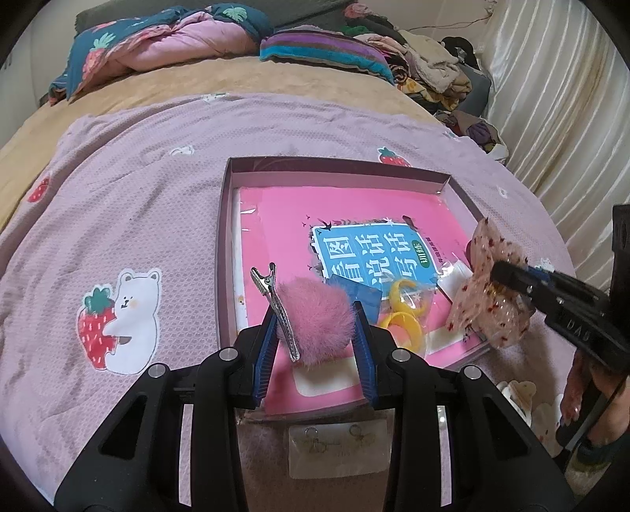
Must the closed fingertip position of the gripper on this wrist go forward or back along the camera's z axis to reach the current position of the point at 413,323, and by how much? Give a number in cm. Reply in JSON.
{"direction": "forward", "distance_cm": 4.4}

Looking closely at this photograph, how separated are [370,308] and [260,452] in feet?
0.416

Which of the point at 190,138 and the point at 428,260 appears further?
the point at 190,138

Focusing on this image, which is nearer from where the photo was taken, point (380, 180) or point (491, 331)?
point (491, 331)

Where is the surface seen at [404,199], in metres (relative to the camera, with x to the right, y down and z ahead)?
(0.119, -0.068, 0.298)

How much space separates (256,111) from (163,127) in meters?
0.163

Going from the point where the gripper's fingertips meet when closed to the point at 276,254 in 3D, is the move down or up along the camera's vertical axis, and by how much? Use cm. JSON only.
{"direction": "up", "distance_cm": 3.2}

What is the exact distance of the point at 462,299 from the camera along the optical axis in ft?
0.551

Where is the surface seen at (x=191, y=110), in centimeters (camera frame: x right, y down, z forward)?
(-21.8, -24.9, 33.8)

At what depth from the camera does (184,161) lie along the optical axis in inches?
9.91

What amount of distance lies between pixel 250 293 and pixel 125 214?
0.522ft

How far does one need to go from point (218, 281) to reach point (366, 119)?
448 millimetres

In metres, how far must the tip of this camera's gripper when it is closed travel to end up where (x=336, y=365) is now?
0.057

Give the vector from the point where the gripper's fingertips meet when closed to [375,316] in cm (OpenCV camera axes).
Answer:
(4.4, 1.2, 3.6)

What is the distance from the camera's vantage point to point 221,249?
0.546ft

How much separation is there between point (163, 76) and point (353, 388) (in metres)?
0.978

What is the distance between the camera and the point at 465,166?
0.421m

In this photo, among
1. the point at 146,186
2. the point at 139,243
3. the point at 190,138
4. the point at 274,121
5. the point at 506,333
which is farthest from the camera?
the point at 274,121

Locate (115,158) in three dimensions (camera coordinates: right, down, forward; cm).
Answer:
(-27.9, -13.1, 23.7)

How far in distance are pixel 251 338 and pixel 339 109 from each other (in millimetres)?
485

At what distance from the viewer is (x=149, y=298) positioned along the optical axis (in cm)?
15.5

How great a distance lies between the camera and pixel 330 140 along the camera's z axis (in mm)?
347

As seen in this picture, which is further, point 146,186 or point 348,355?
point 146,186

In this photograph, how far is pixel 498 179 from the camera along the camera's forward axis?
0.439 metres

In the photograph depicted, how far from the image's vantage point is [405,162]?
1.174 ft

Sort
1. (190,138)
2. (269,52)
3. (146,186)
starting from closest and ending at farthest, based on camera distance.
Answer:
(146,186), (190,138), (269,52)

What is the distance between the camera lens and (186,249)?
7.41 inches
